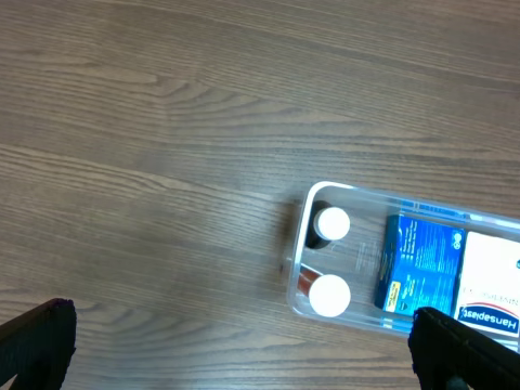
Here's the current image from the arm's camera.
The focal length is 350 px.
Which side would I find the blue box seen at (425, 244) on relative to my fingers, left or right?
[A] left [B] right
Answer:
B
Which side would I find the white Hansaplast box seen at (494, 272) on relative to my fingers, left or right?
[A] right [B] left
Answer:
A
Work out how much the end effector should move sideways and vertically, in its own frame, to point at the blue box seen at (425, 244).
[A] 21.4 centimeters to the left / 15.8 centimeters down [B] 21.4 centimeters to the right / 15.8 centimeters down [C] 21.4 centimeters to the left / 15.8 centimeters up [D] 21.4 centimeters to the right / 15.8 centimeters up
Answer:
B
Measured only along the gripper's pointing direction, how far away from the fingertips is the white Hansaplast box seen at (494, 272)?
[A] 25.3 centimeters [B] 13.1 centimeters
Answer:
A
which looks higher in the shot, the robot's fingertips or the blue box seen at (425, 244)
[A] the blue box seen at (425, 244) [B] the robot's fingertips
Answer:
A
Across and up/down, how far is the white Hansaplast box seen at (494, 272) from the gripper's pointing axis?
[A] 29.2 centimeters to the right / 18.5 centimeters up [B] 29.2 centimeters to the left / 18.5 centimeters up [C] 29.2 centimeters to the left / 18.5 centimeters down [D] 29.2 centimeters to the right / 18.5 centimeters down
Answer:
D
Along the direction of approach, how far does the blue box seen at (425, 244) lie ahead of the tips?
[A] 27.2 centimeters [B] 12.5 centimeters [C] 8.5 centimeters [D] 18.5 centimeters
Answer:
A
